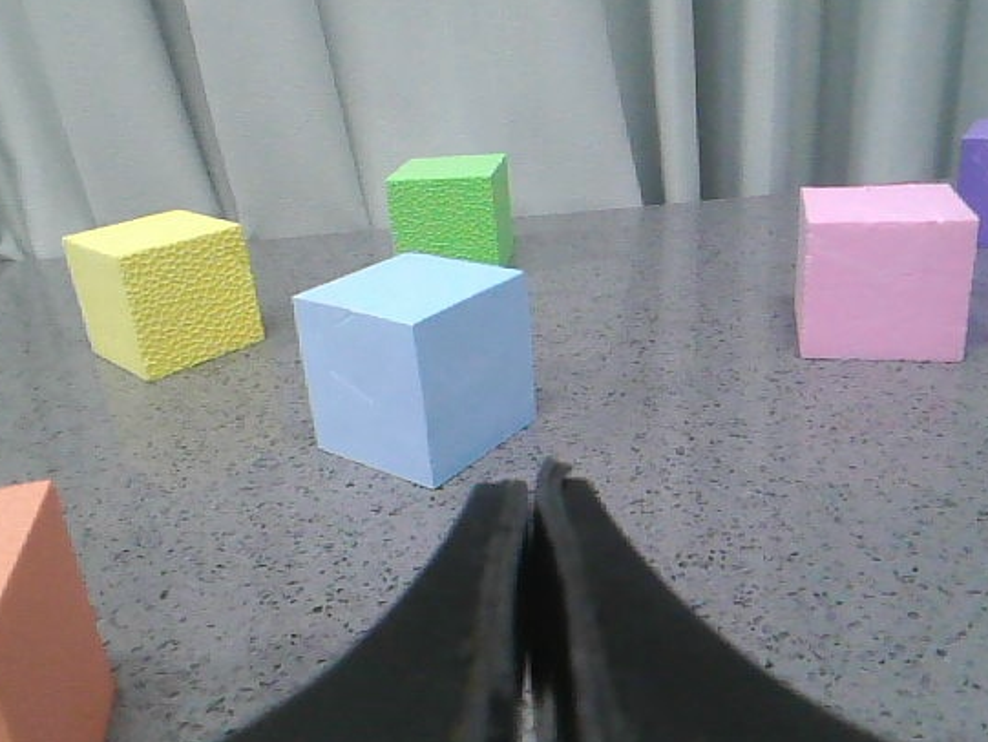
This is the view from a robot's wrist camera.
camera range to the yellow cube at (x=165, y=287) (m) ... 0.40
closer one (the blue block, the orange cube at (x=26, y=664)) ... orange cube
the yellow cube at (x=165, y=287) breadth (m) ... 0.08
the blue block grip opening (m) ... 0.08
